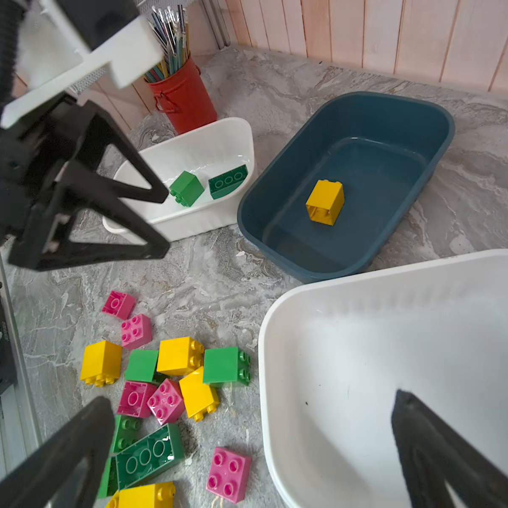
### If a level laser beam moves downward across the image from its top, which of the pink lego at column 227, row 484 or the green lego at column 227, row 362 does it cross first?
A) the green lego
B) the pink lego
A

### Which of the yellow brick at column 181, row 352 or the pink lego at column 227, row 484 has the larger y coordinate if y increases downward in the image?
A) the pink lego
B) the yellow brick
A

